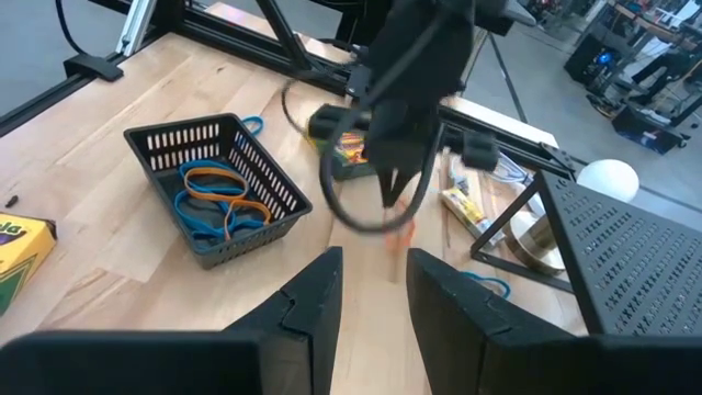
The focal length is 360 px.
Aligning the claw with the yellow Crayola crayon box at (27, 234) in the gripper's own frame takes 249 mm to the left and 61 mm down.
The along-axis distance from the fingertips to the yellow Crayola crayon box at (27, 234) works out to 140 mm.
